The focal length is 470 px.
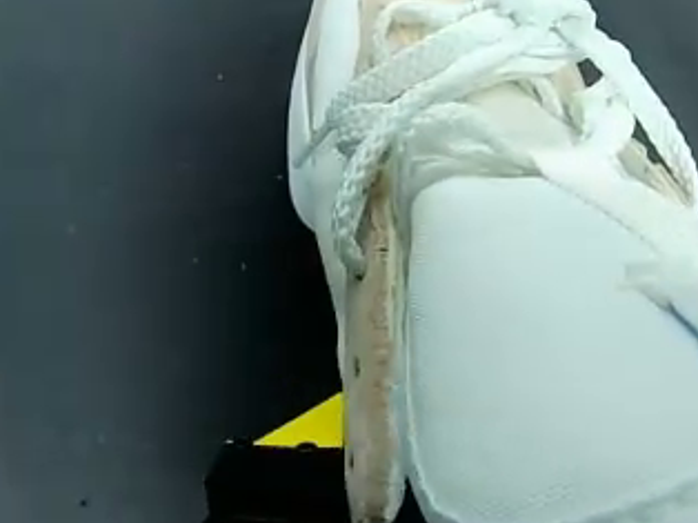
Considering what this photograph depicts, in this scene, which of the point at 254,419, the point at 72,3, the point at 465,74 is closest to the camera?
the point at 465,74

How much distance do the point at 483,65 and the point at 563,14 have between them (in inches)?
0.92

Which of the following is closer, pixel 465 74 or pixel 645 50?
pixel 465 74

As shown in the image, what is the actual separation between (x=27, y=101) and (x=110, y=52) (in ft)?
0.162

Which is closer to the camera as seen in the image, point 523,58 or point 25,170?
point 523,58

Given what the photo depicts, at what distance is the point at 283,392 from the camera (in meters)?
0.167

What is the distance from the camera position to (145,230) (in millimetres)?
174

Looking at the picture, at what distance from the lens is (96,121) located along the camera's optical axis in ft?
0.588

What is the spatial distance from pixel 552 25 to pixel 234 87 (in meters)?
0.136

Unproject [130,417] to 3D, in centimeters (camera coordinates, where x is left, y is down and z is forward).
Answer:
(8.6, 6.2, 16.4)

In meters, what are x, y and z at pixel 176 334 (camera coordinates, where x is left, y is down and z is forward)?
(0.065, 0.029, 0.169)

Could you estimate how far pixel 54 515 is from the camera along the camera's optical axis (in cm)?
15.6

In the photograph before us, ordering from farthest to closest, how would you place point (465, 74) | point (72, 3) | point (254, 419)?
point (72, 3) → point (254, 419) → point (465, 74)

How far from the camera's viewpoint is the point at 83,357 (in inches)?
6.54

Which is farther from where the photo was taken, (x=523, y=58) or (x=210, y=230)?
(x=210, y=230)

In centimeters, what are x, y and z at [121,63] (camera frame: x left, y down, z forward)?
(10.6, -8.8, 18.3)

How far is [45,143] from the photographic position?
0.177 metres

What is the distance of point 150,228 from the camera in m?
0.174

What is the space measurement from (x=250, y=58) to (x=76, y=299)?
0.124 metres

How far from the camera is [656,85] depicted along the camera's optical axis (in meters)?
0.189

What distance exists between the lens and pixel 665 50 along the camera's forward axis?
0.193 m

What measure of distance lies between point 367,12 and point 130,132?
0.121m

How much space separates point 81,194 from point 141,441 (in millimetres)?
104
